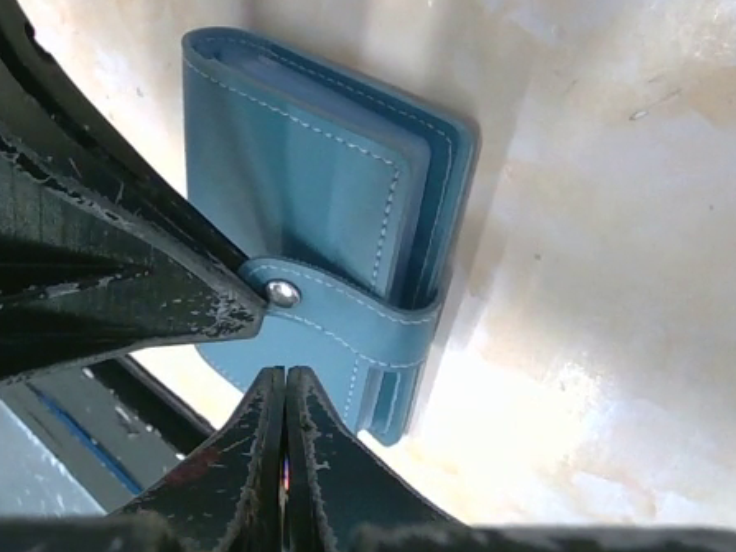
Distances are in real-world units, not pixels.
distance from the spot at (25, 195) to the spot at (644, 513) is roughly 0.151m
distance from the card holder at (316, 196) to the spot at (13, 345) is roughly 0.075m
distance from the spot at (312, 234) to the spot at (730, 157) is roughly 0.087m
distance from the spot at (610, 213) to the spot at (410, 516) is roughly 0.086m
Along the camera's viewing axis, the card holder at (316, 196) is 0.162m out.
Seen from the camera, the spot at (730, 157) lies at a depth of 0.123m.
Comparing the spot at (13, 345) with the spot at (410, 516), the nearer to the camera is the spot at (410, 516).
